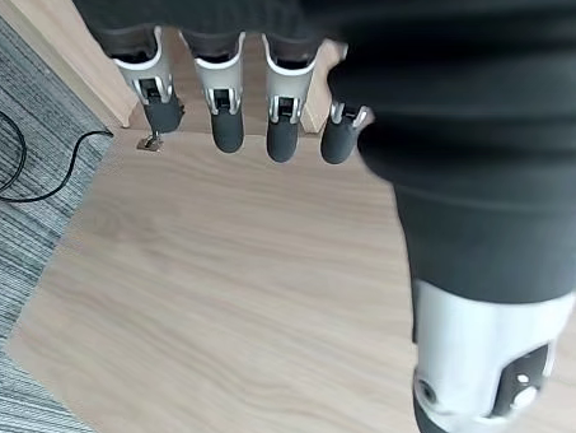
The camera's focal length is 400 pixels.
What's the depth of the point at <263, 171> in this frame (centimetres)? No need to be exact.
51
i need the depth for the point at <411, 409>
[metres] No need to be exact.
0.34
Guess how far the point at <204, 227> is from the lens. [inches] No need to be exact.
20
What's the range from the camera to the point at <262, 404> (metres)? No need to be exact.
0.39
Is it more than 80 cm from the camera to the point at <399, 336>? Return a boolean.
false
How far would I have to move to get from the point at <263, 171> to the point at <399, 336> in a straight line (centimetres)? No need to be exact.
26
